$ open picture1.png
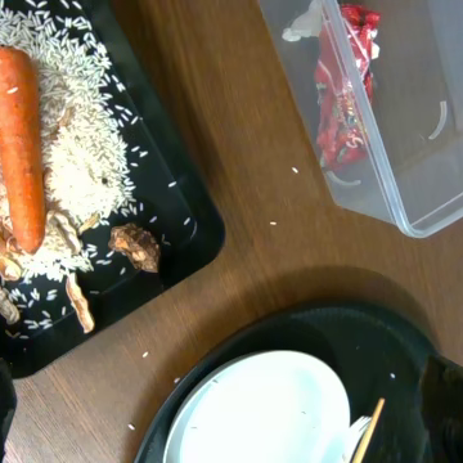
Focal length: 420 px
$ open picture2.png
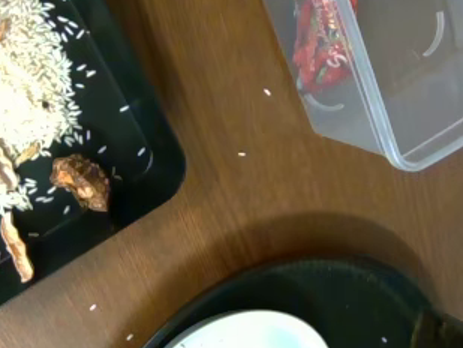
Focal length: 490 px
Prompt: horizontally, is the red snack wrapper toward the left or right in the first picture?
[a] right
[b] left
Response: a

